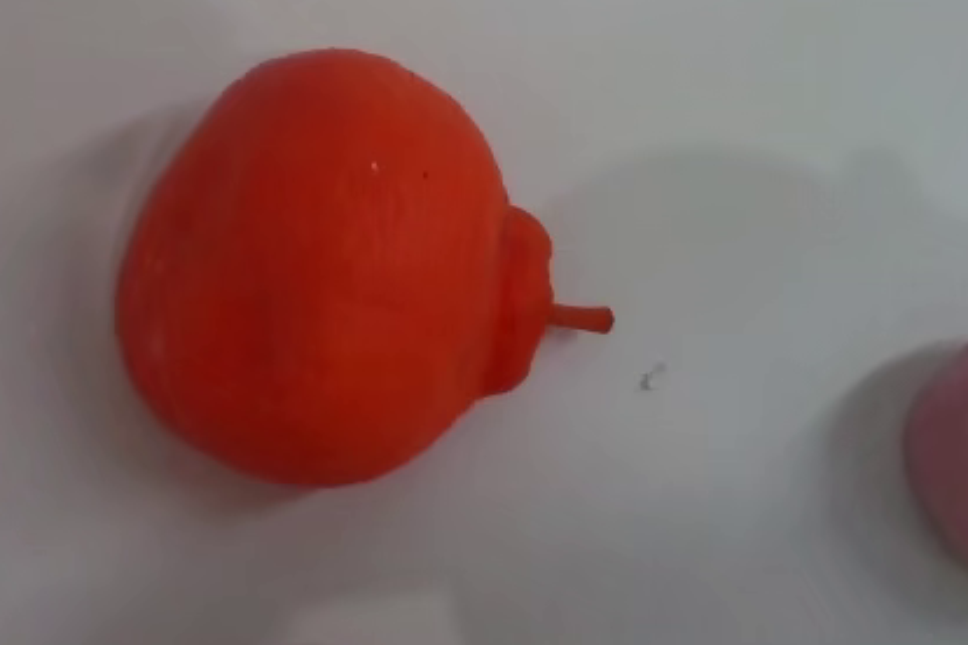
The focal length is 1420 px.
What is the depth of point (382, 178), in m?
0.254
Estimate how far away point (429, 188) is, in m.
0.259
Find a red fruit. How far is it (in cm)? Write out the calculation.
Position in the image: (319, 265)
Edge pixels: (146, 401), (493, 154)
Apparent size = sqrt((493 - 146)^2 + (401 - 154)^2) = 426 px
Real size: about 7.9 cm
Depth = focal length * real size / apparent size = 1420 * 7.9 / 426 = 26.3 cm
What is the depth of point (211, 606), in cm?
27.9
